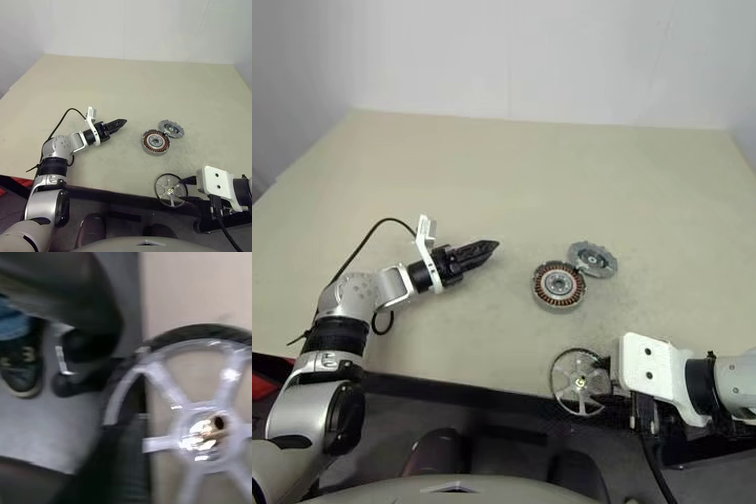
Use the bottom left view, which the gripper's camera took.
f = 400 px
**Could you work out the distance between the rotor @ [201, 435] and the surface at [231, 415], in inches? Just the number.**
0.6

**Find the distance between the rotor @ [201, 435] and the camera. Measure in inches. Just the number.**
6.2

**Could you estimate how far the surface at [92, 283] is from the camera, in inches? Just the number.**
20.3

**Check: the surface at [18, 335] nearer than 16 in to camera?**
no

